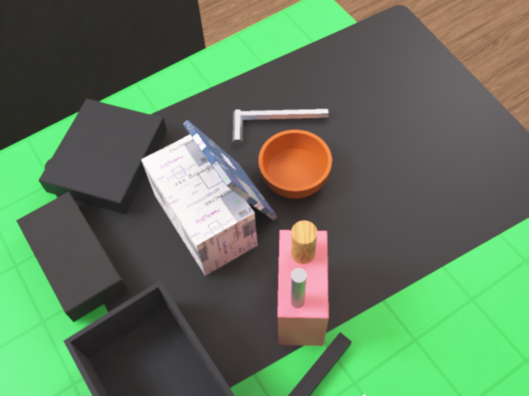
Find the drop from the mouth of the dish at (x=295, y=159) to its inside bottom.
About 1.8 cm.
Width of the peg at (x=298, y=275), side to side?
About 0.9 cm.
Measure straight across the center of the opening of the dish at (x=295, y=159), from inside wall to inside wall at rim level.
About 5.4 cm.
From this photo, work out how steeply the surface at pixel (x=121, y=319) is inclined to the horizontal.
About 90°.
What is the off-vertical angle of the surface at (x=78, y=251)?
About 90°.
